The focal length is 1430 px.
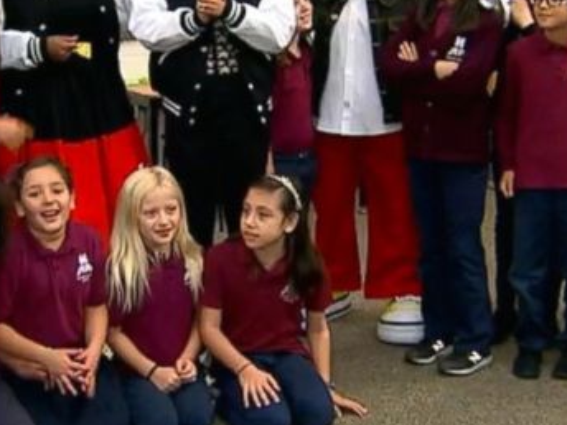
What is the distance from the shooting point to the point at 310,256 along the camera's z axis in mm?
3394

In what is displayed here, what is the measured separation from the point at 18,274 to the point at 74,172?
43cm

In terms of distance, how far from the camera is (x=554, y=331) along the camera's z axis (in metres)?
3.92

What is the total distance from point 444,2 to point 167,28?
713mm

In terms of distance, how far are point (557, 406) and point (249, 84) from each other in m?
1.10

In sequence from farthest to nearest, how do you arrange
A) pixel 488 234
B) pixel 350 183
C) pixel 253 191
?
1. pixel 488 234
2. pixel 350 183
3. pixel 253 191

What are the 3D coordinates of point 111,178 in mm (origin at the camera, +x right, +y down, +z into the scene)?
(-438, -86, 3606)

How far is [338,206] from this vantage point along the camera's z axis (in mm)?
4100

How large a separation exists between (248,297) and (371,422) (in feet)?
1.39

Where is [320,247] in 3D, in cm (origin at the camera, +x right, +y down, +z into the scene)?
(11, 10, 416)

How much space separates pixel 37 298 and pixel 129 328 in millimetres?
274

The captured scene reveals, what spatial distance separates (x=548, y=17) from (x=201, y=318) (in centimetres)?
112

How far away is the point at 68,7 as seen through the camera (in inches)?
137

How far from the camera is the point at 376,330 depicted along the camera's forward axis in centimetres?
414

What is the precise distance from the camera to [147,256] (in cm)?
337

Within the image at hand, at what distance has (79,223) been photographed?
11.2ft

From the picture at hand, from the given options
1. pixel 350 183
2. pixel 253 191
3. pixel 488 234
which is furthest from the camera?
pixel 488 234

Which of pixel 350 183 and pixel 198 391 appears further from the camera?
pixel 350 183

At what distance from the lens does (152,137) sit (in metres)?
4.89

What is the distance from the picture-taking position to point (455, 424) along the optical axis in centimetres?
343

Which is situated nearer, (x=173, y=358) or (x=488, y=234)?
(x=173, y=358)

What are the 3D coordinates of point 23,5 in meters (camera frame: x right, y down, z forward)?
(-0.64, -0.51, 3.46)

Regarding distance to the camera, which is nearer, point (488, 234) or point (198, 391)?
point (198, 391)
